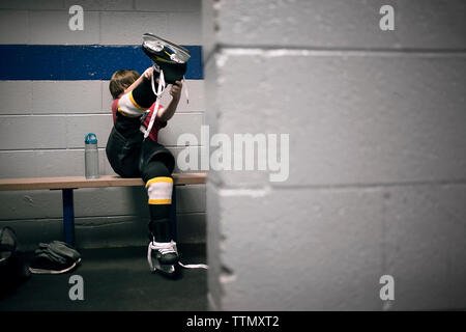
The plastic water bottle at pixel <91, 156> appears at a camera distance of 2.66 metres.
Of the boy and point <315, 102>, the more remote from the camera is the boy.
distance from point <239, 64> to the skate boot at pixel <166, 57> is roughly 0.63 metres
Out of the skate boot at pixel <166, 57> and point <270, 6>, closest to the camera is point <270, 6>.
From the viewpoint of this photo, point <239, 64> is 1.35 metres away.
